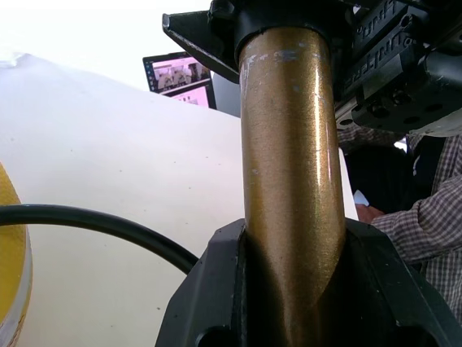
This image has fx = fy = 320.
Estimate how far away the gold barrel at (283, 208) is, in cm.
8.0
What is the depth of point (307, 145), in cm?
7.9
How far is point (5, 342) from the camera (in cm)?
12.5
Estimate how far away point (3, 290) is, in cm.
11.9
